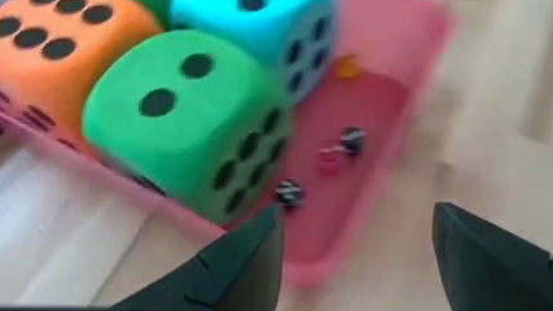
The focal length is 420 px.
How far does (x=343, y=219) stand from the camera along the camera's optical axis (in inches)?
9.74

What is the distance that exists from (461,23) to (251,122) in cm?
22.4

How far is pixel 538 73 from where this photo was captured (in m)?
0.294

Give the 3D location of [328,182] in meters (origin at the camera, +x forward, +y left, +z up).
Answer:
(0.261, -0.033, -0.016)

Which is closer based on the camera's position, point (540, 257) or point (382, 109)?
point (540, 257)

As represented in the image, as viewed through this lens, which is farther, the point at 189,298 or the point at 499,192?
the point at 499,192

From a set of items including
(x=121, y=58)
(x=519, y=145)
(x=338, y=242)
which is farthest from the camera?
(x=519, y=145)

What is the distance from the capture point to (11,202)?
0.276 meters

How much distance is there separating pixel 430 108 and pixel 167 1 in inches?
7.32

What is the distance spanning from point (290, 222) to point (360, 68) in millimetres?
129

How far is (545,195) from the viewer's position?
24.3 centimetres

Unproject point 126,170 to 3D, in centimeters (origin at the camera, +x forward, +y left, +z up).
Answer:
(20.2, 6.8, -0.7)

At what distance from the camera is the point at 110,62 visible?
226mm

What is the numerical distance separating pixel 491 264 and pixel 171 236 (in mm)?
207

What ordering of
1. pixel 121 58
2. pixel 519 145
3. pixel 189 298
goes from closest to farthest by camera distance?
pixel 189 298
pixel 121 58
pixel 519 145

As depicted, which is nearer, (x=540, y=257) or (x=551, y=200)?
(x=540, y=257)

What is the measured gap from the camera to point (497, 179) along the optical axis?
252mm

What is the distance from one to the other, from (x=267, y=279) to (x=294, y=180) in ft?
0.543

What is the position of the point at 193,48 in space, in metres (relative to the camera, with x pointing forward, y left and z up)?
(0.217, 0.041, 0.054)

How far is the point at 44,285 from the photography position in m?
0.246

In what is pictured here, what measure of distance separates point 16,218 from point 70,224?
1.35 inches

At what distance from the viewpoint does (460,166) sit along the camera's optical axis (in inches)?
10.20

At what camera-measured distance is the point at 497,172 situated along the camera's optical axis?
0.254 m
